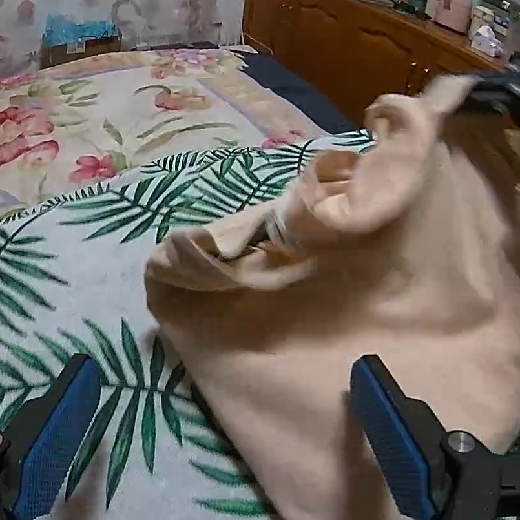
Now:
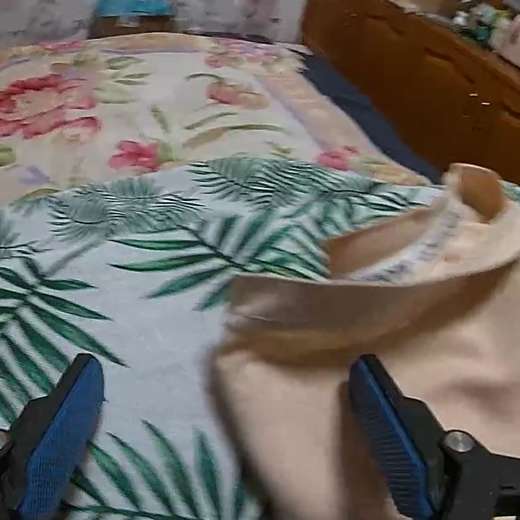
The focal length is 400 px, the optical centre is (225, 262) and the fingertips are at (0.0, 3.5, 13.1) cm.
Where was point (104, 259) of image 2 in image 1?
[56, 219]
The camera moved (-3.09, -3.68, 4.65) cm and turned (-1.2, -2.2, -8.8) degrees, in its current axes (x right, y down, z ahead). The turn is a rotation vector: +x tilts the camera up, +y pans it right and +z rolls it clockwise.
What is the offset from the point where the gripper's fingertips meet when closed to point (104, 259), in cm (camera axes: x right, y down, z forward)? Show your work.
Match in image 1: (56, 219)
Lens distortion: too large to triangulate
Depth ≈ 14.8 cm
Right of the camera = (x − centre x) × depth / focal length = (104 − 225) × 14.8 / 400 = -4.5 cm
Down from the camera = (y − centre y) × depth / focal length = (259 − 262) × 14.8 / 400 = -0.1 cm
Offset = (right, down, depth) − fingertips = (-4.5, -0.1, 14.8) − (0.0, 3.5, 13.1) = (-4.5, -3.6, 1.7) cm
Between the fingers? no
